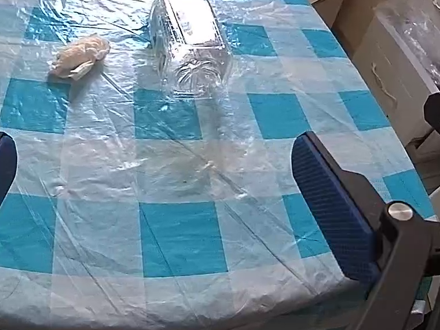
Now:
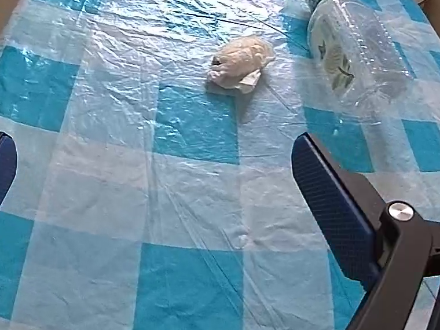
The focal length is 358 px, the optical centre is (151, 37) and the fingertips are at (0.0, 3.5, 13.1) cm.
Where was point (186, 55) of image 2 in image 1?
[36, 56]
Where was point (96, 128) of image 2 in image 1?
out of view
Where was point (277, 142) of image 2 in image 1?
[102, 117]
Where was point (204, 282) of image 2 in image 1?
[23, 219]
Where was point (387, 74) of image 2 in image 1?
[200, 52]
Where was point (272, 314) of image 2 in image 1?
[80, 250]
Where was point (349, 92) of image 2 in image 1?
[167, 71]
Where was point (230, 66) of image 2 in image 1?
[63, 60]
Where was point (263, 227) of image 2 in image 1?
[77, 181]
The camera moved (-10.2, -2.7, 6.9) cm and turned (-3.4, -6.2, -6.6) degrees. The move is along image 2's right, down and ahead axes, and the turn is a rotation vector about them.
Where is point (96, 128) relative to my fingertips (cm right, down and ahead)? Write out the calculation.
Same point in image 1: out of view, so can't triangulate
Depth by eye ≈ 21.0 cm
Right of the camera ≈ -3.4 cm
Down from the camera ≈ 5.5 cm
From the fingertips = (right, down, depth) − fingertips = (-3.4, 5.5, 21.0) − (0.0, 3.5, 13.1) = (-3.4, 2.0, 7.9) cm
Between the fingers? no
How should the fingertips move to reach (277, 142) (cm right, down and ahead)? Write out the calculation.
Same point in image 1: (102, 117)
Lens distortion: too large to triangulate
Depth by eye ≈ 22.5 cm
Right of the camera ≈ 8.5 cm
Down from the camera ≈ 7.2 cm
From the fingertips = (right, down, depth) − fingertips = (8.5, 7.2, 22.5) − (0.0, 3.5, 13.1) = (8.5, 3.7, 9.4) cm
Between the fingers? no
